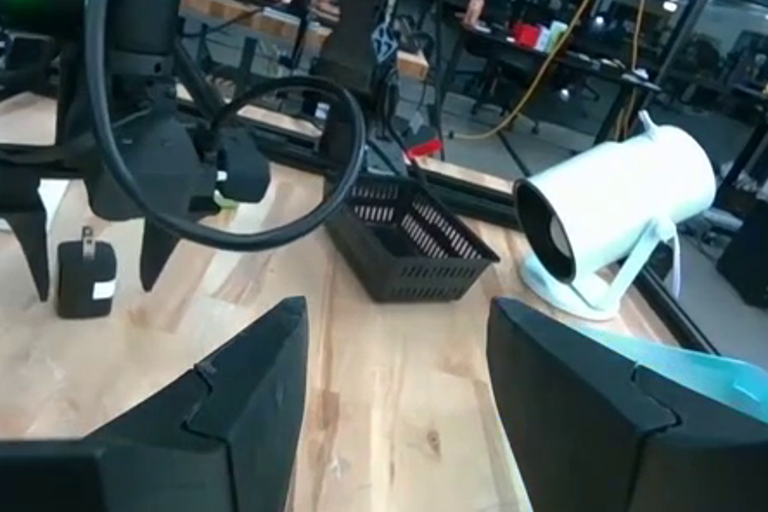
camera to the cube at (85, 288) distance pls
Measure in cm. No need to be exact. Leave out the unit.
33

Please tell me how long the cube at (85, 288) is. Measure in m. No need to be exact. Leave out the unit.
0.06

